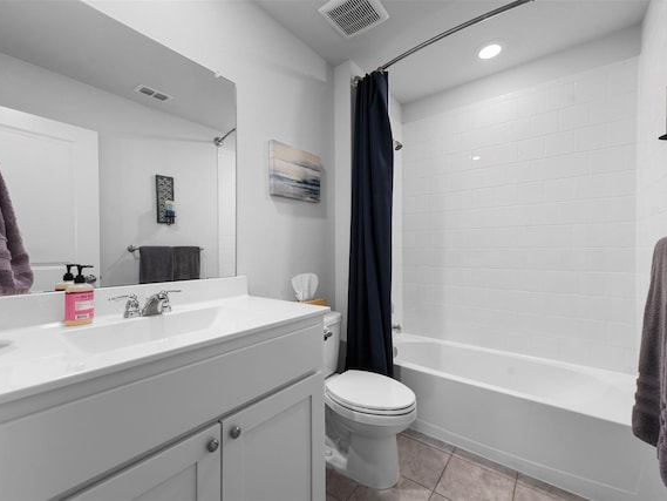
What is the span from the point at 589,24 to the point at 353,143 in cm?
146

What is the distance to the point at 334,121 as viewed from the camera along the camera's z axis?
2095mm

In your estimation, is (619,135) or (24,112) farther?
(619,135)

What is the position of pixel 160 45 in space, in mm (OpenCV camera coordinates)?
(-704, -831, 1190)

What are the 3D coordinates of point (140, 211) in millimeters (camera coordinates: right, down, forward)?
(-748, -150, 1133)

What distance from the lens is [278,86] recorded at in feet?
5.53

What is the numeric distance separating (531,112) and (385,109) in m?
1.02

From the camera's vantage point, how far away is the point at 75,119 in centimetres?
99

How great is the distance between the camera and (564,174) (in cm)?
192

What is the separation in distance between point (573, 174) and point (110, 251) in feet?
8.27

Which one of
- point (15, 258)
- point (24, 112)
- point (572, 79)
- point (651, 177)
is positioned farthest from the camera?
point (572, 79)

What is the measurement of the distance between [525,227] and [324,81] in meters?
1.70

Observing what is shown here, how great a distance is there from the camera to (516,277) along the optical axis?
2.08 m

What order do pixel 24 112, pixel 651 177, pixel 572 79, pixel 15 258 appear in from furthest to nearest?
pixel 572 79 > pixel 651 177 > pixel 24 112 > pixel 15 258

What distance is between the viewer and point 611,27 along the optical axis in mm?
1723

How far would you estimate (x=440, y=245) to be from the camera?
7.82 ft

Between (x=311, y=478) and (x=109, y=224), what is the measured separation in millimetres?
1162

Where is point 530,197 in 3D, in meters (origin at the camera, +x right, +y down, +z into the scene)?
(1.34, -0.36, 2.03)

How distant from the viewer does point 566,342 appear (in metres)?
1.92

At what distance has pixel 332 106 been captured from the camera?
6.89 ft

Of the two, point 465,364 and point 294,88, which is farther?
point 465,364

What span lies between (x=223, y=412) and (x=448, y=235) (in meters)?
2.05
